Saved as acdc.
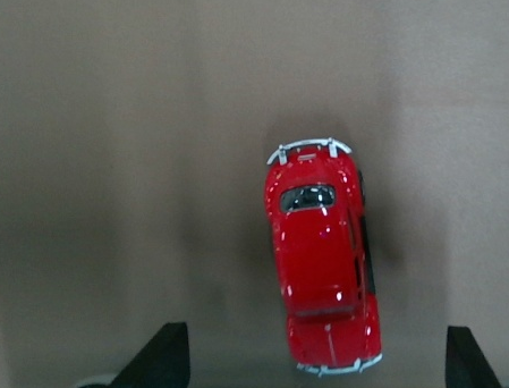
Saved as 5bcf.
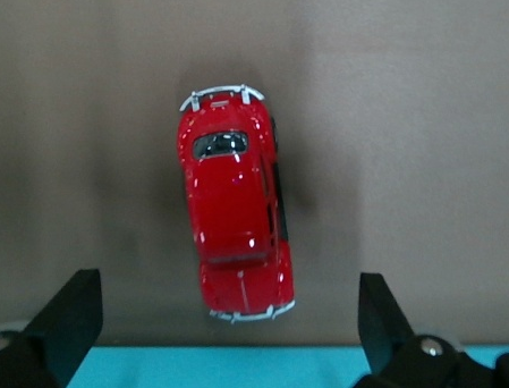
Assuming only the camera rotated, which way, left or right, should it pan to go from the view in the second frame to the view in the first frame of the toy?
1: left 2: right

1

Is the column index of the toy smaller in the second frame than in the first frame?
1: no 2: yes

2

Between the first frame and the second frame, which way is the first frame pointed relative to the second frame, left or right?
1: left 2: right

1

